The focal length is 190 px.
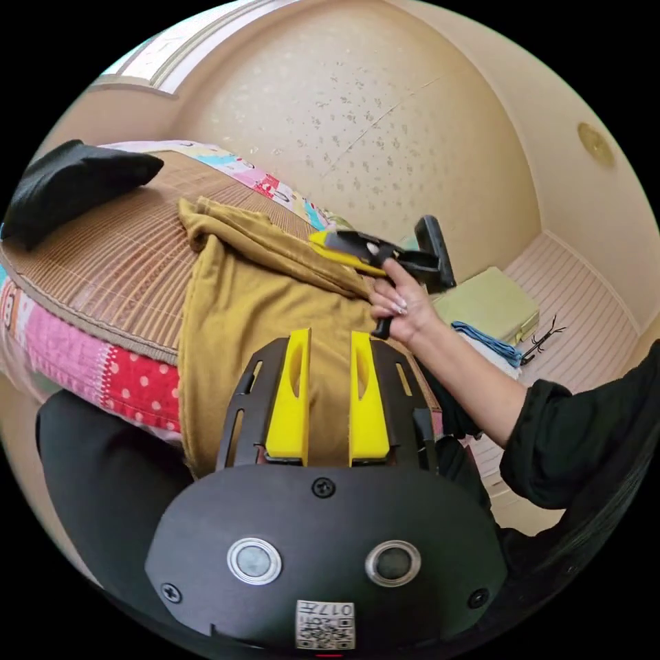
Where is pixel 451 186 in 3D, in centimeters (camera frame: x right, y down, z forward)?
(119.0, -150.3, 138.4)

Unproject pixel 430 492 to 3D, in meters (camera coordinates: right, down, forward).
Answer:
(0.029, 0.047, 0.042)

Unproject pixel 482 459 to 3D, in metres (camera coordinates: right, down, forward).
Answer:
(2.196, 1.806, 1.977)

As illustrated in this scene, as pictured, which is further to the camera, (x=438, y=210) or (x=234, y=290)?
(x=438, y=210)

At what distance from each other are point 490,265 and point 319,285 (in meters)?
3.039

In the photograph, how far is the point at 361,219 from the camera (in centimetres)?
162.7

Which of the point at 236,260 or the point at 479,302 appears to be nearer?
the point at 236,260

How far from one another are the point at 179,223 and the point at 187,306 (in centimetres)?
24.3

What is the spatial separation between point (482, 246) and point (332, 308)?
2739 millimetres

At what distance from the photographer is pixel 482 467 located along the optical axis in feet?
6.276

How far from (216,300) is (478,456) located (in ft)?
11.393

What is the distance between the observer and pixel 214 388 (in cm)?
14.7

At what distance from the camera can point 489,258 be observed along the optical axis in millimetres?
2082

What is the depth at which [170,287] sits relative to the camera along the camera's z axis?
180mm

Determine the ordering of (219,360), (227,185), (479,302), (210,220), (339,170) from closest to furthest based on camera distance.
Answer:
1. (219,360)
2. (210,220)
3. (227,185)
4. (339,170)
5. (479,302)

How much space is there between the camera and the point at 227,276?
24.8cm

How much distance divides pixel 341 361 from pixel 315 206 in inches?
64.23

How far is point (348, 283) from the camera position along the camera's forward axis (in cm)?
49.0

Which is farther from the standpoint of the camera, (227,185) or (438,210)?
(438,210)

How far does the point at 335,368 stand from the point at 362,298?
0.337 meters

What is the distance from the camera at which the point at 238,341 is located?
18.7cm

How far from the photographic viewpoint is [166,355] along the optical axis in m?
0.136

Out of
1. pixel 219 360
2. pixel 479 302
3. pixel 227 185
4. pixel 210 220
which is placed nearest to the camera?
pixel 219 360
